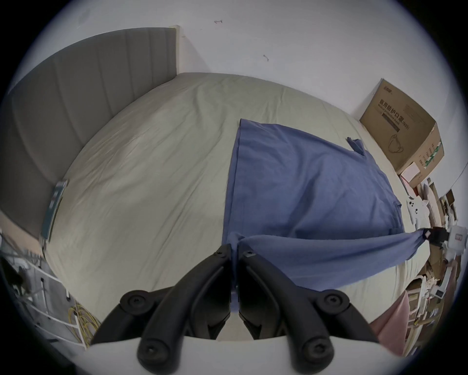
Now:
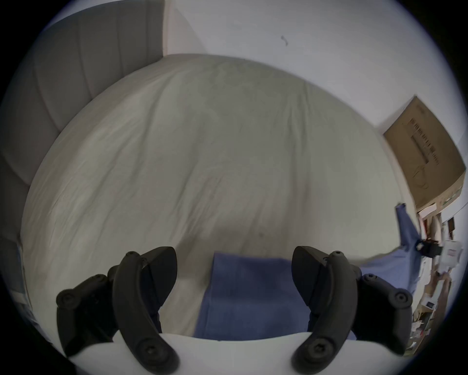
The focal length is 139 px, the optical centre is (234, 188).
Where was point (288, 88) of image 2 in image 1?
[269, 92]
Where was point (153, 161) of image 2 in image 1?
[207, 119]
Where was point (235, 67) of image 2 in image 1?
[233, 82]
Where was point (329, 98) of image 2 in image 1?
[302, 95]
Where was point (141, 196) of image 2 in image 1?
[205, 127]
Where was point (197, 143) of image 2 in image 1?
[225, 114]
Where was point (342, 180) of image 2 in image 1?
[299, 128]
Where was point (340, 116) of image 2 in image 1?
[308, 105]
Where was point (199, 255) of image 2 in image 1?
[233, 140]
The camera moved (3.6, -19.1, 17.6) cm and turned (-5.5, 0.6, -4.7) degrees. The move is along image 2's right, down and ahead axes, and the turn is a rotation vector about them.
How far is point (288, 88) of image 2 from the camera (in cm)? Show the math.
Match in image 1: (269, 92)
Lens distortion: too large to triangulate
Depth by eye: about 34.2 cm
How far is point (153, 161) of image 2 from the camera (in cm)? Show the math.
Match in image 1: (207, 119)
Lens distortion: too large to triangulate
Depth by eye: about 14.2 cm
